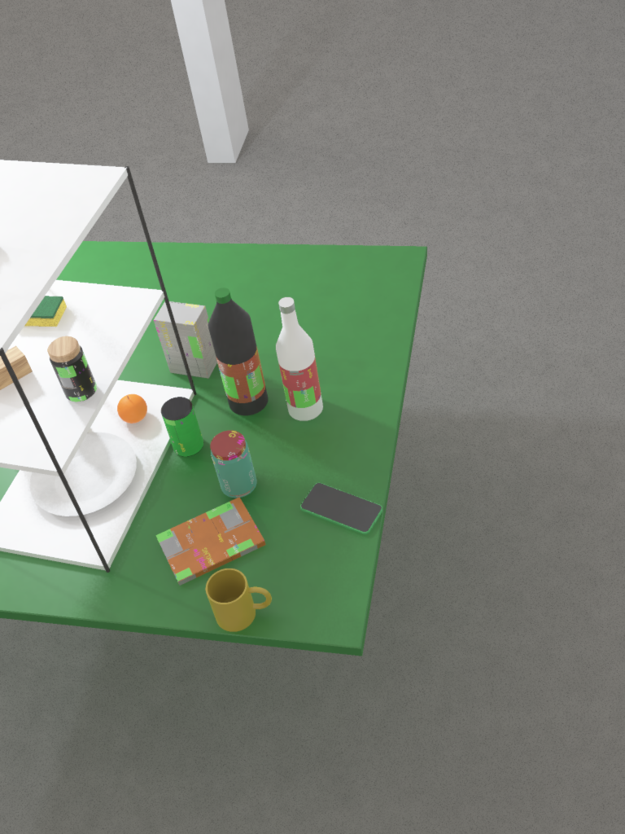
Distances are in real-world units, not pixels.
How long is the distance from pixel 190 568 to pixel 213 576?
0.125 metres

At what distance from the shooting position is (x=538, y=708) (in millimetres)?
2267

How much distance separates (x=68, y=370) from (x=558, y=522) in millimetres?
1475

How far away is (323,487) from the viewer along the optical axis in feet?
6.342

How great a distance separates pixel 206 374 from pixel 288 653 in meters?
0.761

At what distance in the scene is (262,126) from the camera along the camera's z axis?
4.195m

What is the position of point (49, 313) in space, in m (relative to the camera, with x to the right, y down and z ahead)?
(-0.517, -0.204, 1.899)

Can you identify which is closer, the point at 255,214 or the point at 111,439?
the point at 111,439

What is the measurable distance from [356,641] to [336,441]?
0.473 meters

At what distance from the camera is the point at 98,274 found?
251.3 centimetres

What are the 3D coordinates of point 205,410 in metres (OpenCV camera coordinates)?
(-0.236, -0.015, 2.132)

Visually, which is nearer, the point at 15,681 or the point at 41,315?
the point at 41,315

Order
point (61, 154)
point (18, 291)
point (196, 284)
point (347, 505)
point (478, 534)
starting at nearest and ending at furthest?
point (18, 291)
point (347, 505)
point (196, 284)
point (478, 534)
point (61, 154)

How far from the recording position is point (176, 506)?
6.414 ft

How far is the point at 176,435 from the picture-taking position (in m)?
1.991

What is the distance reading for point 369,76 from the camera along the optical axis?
437.6 cm

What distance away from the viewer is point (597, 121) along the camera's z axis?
3.908 metres
